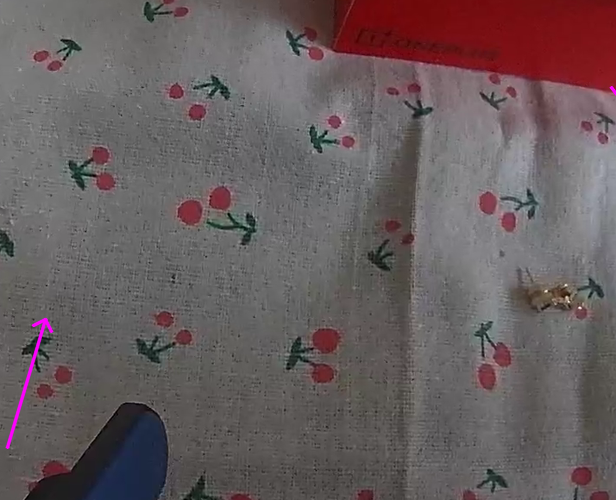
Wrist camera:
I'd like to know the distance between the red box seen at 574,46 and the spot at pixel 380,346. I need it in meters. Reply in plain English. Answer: The distance from the red box seen at 574,46 to the spot at pixel 380,346 is 0.099 m.
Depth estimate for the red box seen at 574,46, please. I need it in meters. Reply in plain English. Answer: The red box seen at 574,46 sits 0.160 m from the camera.
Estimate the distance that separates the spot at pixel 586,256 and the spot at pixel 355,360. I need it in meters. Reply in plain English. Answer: A string stretched from the spot at pixel 586,256 to the spot at pixel 355,360 would measure 0.074 m.
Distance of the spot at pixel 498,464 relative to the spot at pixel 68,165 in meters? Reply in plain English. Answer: The spot at pixel 498,464 lies at a distance from the spot at pixel 68,165 of about 0.128 m.
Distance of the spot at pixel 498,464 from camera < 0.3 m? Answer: yes
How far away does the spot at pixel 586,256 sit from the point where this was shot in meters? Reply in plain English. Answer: Relative to the camera, the spot at pixel 586,256 sits at a depth of 0.167 m.
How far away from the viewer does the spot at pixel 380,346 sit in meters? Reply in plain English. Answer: The distance between the lens and the spot at pixel 380,346 is 0.150 m.
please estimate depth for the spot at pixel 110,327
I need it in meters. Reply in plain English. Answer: The spot at pixel 110,327 is at a depth of 0.143 m.
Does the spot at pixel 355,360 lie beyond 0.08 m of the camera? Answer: yes
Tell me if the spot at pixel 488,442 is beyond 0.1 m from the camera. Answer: yes
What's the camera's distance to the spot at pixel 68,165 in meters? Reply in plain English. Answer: The range from the camera to the spot at pixel 68,165 is 0.148 m.
